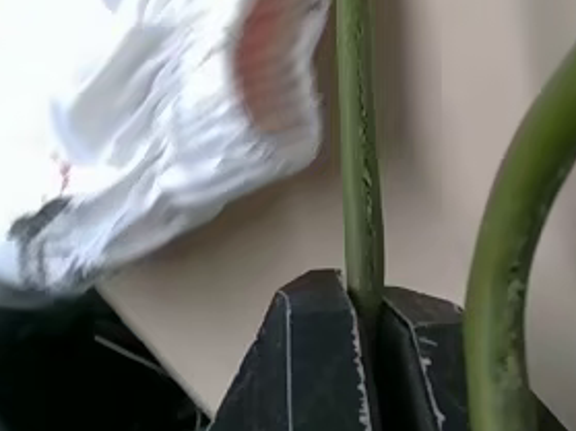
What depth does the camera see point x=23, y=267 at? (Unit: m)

Roughly 0.157 m from the viewpoint.

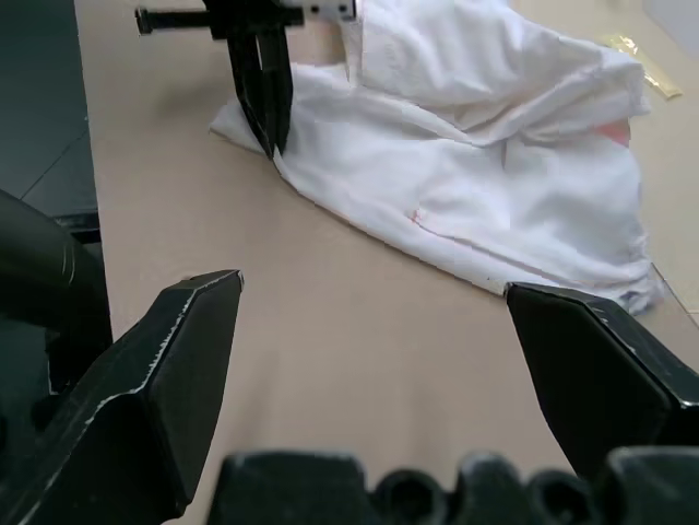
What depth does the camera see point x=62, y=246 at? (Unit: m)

Roughly 0.415 m from the viewpoint.

